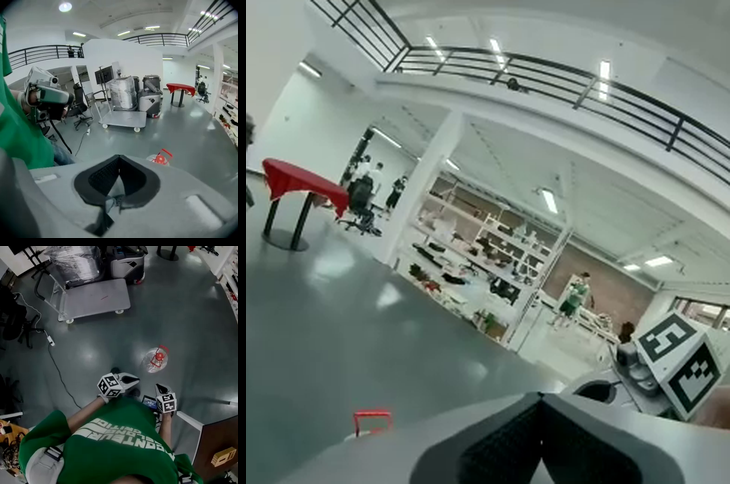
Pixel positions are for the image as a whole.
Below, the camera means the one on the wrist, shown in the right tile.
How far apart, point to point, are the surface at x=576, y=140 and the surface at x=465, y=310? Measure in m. 2.66 m
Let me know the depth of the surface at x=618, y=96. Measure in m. 2.52 m
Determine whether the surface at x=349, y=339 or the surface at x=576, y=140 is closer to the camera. the surface at x=349, y=339
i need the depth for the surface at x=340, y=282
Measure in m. 2.22 m
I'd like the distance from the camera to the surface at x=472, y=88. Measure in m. 3.00 m
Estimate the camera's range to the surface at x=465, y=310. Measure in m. 3.23 m
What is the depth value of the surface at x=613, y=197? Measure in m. 3.34 m
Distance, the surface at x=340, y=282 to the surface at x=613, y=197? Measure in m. 3.87 m
